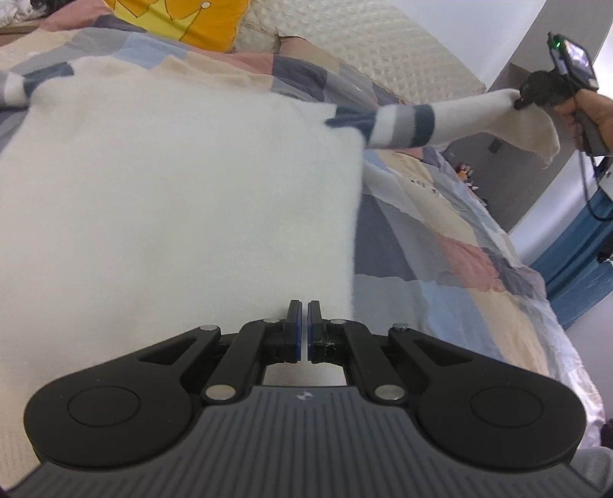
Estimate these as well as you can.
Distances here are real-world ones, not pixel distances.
Question: how far apart the spot at pixel column 463, row 341 and the spot at pixel column 325, row 393
Answer: 12.4 inches

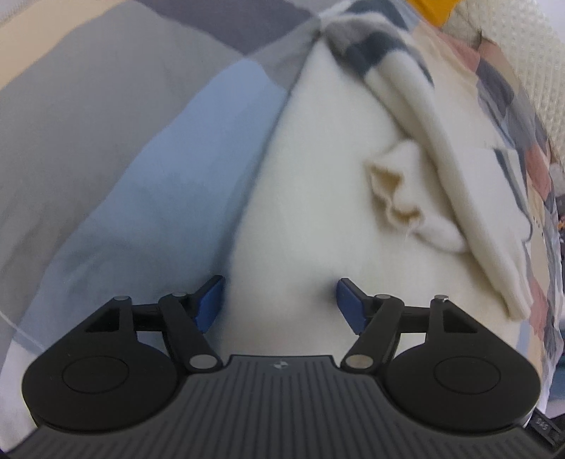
Question: how far apart the spot at pixel column 387, row 99 and the spot at pixel column 170, row 157
Answer: 8.4 inches

